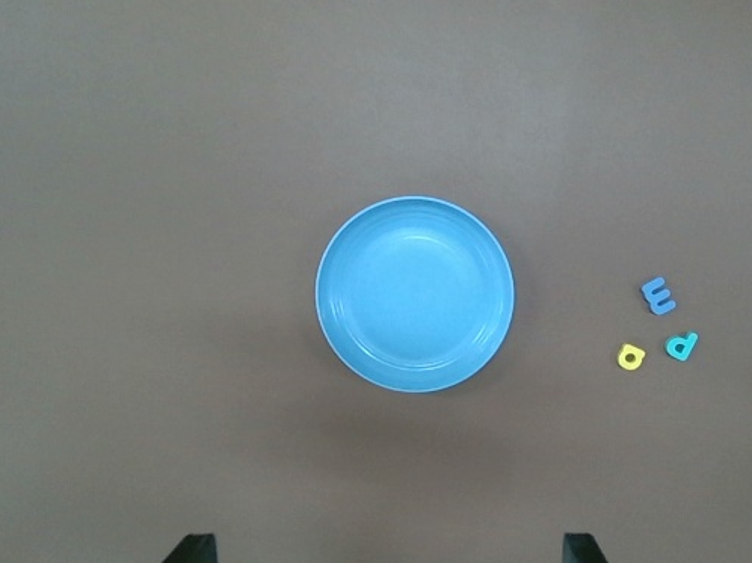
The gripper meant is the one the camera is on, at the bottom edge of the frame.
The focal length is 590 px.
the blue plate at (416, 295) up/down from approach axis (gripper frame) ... 5.4 cm up
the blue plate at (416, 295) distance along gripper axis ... 44.2 cm
